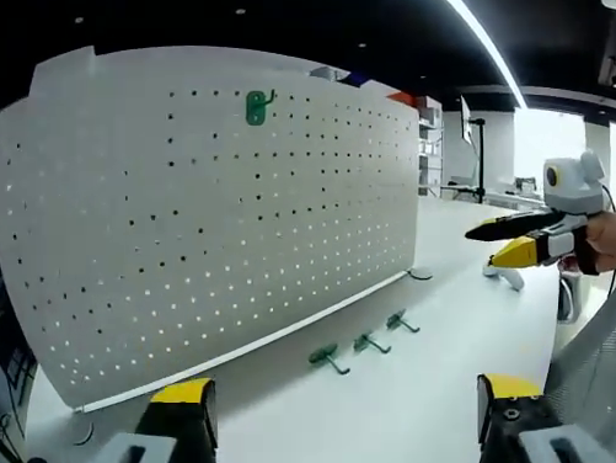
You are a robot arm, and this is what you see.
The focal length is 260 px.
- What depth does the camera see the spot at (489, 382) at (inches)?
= 3
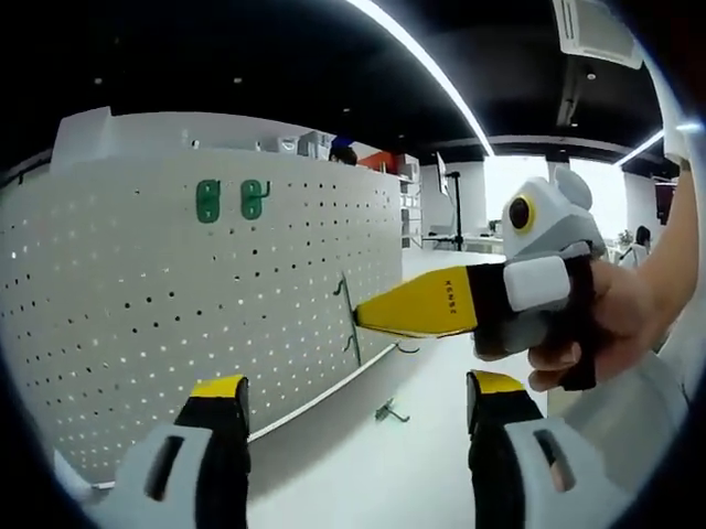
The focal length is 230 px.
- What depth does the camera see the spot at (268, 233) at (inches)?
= 10
